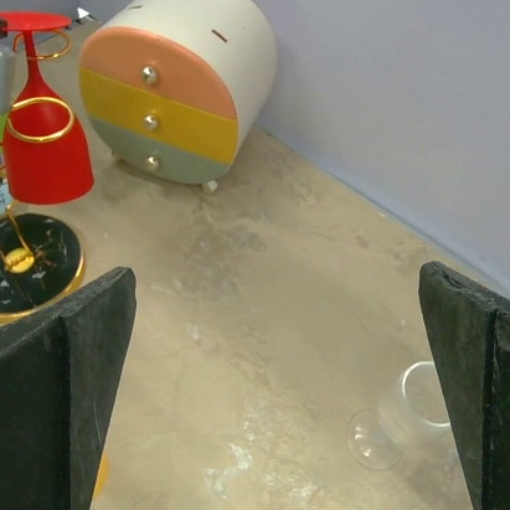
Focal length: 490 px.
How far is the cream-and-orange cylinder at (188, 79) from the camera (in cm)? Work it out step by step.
True span ≈ 22.1 cm
Edge pixels: (96, 30), (255, 115)
Apparent span = √((255 − 96)² + (115 − 30)²) = 180 px
Distance = focal length × true span / apparent span = 490 × 22.1 / 180 = 60.2 cm
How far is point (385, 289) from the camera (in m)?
0.702
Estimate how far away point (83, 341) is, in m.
0.111
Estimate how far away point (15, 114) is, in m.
0.443
